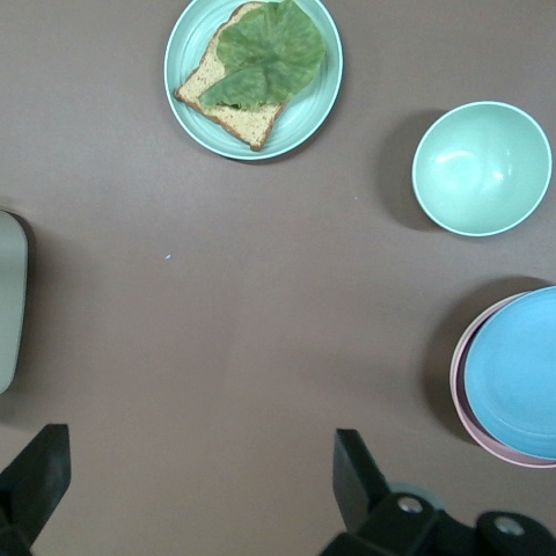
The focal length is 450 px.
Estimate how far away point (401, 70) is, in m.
0.499
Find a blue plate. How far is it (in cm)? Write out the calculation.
Pixel: (532, 359)
Opposite edges: (531, 293), (531, 454)
Size in pixels = 454 - 293 = 161 px
Real size ≈ 18.1 cm
Distance = focal length · real size / size in pixels = 450 · 18.1 / 161 = 50.6 cm
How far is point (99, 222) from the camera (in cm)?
56.5
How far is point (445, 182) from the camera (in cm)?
49.6
